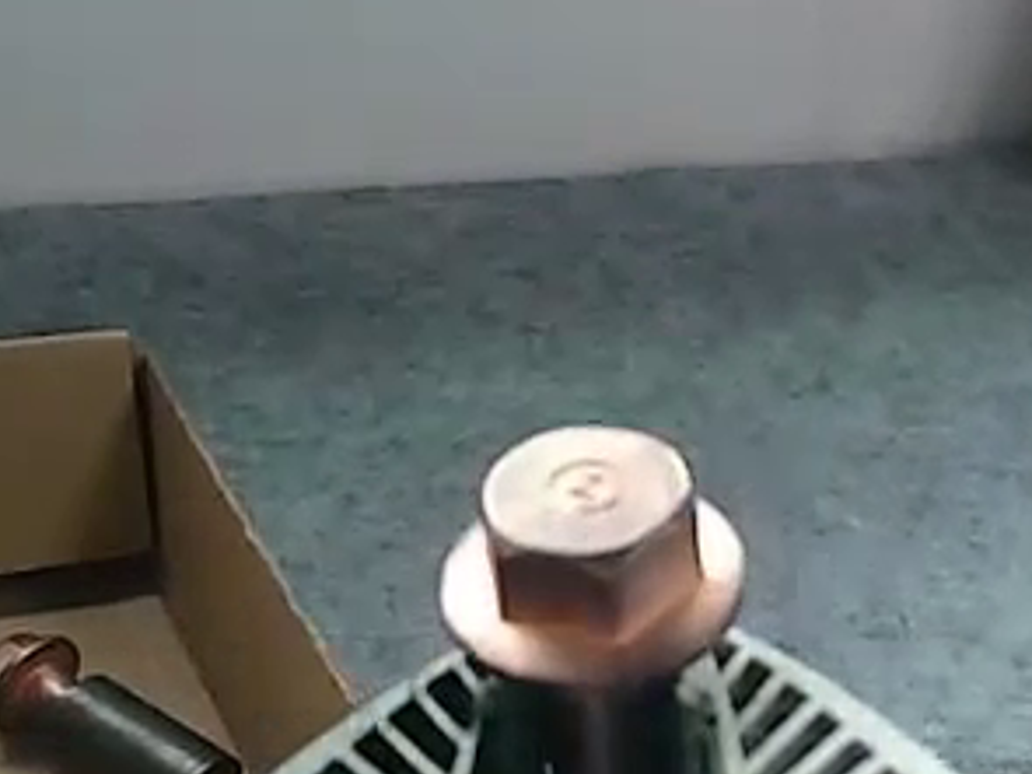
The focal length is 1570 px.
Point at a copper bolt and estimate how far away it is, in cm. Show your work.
Pixel: (592, 583)
Opposite edges: (591, 429), (591, 688)
Apparent size = 688 - 429 = 259 px
True size ~ 1.9 cm
Depth = focal length * true size / apparent size = 1570 * 1.9 / 259 = 11.5 cm
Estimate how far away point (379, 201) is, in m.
0.520
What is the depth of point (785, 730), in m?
0.111
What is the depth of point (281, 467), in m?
0.395
